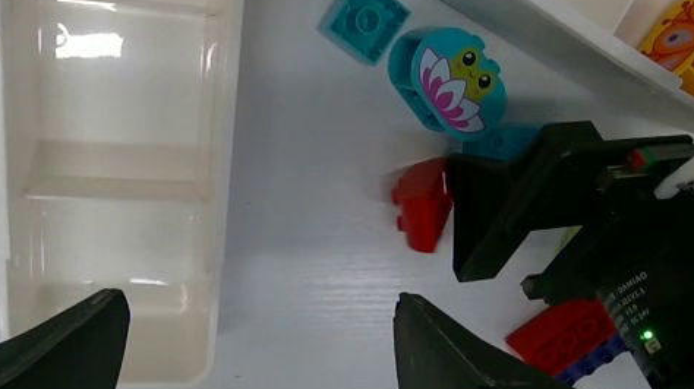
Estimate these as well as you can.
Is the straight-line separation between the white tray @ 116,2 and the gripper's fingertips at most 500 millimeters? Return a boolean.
True
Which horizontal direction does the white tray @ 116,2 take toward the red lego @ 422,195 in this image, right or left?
Right.
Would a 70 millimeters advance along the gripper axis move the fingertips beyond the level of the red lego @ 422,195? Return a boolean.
False
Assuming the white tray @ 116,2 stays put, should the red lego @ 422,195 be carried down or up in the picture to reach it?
Up.
